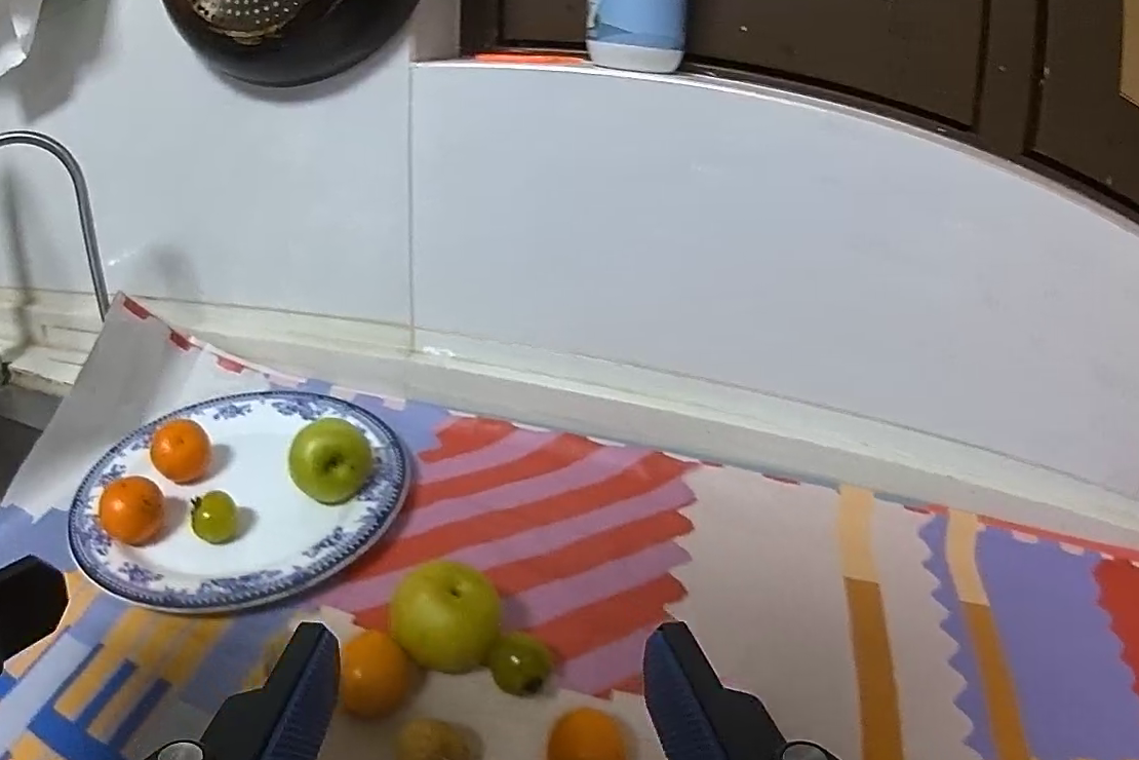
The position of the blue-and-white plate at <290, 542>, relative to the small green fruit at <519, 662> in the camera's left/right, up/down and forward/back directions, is 12.5 centimeters left, 3.9 centimeters up and 8.4 centimeters forward.
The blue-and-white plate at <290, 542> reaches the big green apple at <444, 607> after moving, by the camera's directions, 9.4 centimeters right, 1.5 centimeters down and 8.6 centimeters back.
